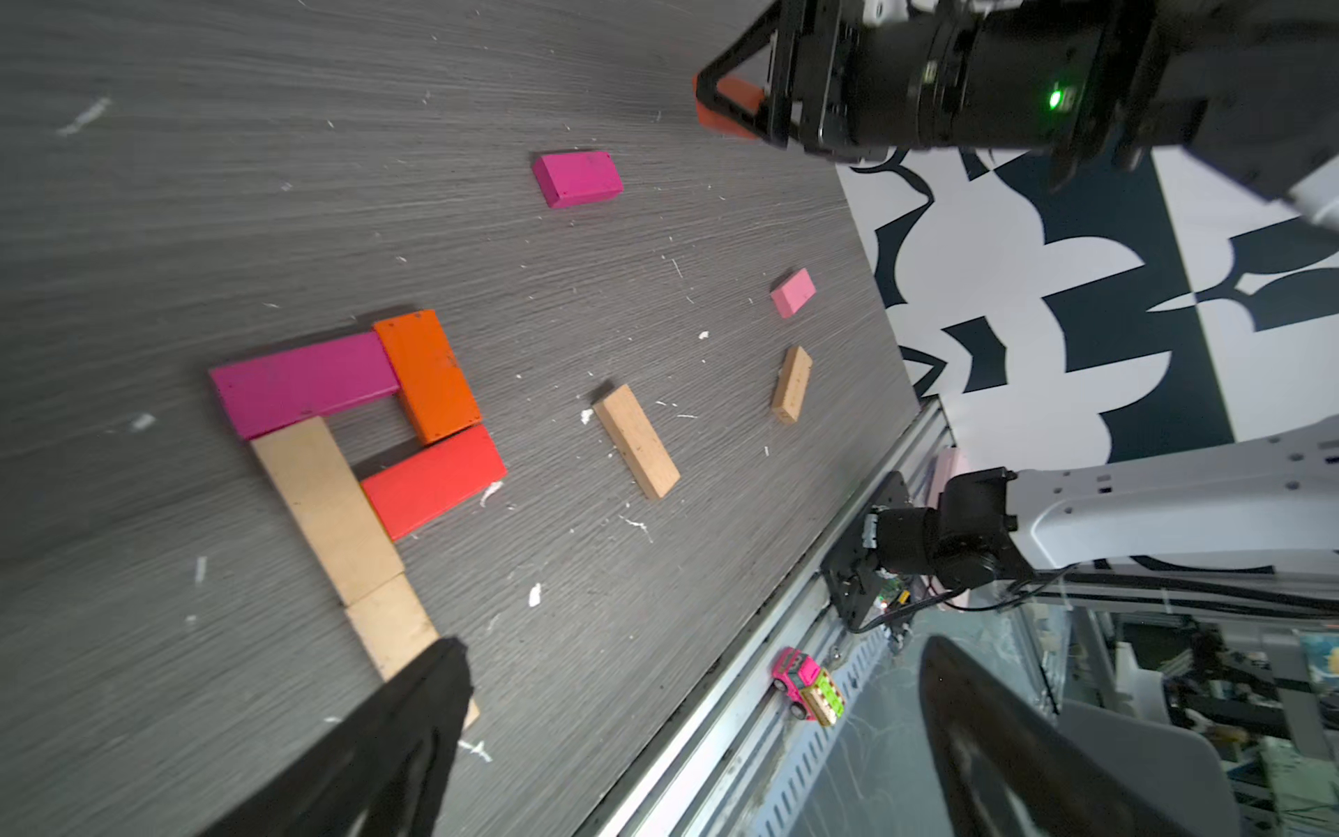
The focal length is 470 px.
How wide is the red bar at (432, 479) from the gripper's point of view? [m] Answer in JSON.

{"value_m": 0.031}

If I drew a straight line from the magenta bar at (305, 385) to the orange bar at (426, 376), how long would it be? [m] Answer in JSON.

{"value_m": 0.048}

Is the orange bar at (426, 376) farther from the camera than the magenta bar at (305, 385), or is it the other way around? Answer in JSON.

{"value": "orange bar"}

